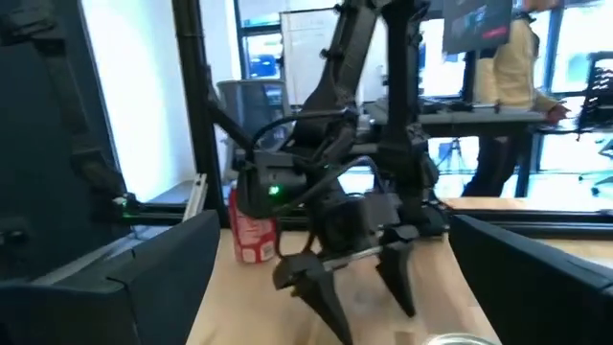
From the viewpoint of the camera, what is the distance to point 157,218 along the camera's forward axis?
2.036 ft

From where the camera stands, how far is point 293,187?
13.98 inches

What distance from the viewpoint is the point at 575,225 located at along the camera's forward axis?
0.502 metres

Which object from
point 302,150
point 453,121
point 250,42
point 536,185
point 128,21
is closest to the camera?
point 302,150

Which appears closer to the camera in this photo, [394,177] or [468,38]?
[394,177]

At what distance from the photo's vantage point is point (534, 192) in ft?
8.678

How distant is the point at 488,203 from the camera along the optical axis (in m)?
0.603

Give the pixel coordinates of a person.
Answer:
[518, 96]

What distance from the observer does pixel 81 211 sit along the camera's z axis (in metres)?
1.845

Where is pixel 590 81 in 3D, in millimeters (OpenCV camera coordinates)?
(1531, -499, 1693)

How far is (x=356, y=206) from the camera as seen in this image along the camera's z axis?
1.051 feet

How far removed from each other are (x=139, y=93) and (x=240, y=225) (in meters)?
2.569

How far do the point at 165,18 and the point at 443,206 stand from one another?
123.16 inches

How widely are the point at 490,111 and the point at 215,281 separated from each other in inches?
34.26

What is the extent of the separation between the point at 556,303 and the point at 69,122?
0.749 metres

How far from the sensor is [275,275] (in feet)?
1.077

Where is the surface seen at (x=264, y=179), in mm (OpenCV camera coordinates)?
(-51, 8, 337)

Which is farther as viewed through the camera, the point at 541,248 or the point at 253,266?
the point at 253,266
